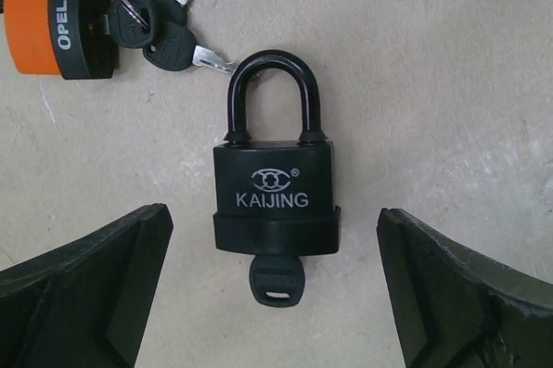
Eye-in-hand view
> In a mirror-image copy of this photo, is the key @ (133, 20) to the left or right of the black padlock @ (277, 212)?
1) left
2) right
2)
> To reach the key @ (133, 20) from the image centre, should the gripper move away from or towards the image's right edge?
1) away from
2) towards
1)
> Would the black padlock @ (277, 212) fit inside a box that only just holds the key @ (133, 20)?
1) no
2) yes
1)
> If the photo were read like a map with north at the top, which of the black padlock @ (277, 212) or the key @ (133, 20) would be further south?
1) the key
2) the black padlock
2)
